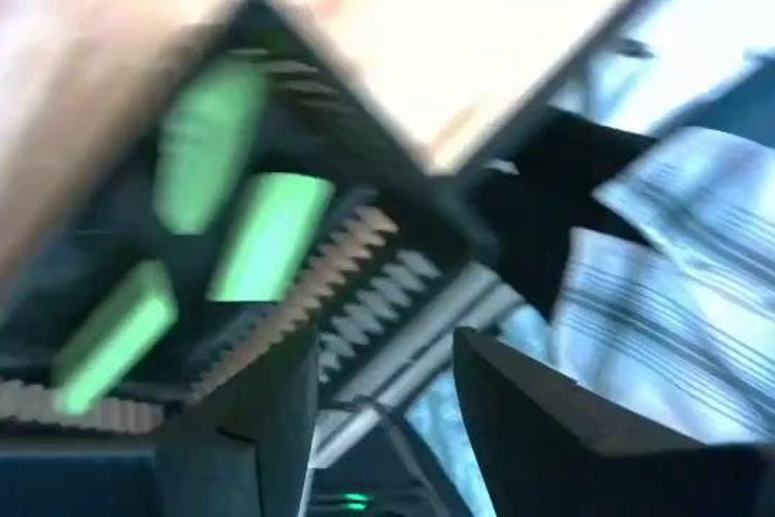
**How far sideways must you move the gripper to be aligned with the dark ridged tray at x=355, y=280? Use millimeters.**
6 to the left

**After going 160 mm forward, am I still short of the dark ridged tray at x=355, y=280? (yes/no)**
no

